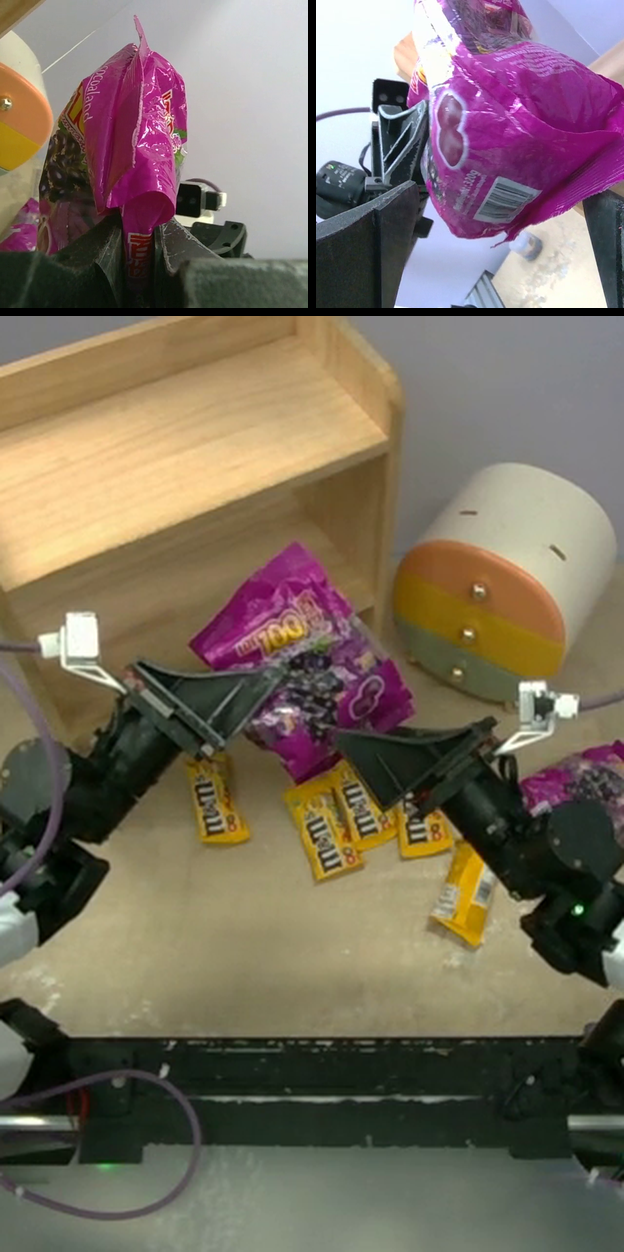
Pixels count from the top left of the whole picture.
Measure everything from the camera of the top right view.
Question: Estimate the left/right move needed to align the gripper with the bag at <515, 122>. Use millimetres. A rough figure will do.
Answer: right 6

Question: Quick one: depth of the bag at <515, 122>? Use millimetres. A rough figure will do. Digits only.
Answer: 107

